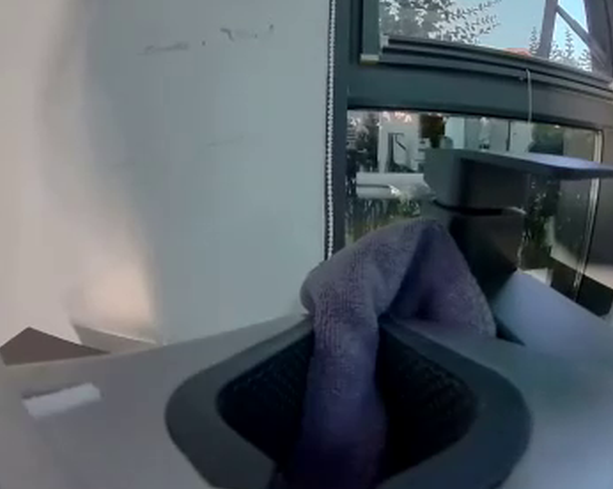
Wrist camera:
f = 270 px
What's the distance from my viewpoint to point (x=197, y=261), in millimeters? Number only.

236

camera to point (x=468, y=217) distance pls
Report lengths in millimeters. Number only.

101

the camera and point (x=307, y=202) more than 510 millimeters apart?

No

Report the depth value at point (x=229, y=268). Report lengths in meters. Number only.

0.235

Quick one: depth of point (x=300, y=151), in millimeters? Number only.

194

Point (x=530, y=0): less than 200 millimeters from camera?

No

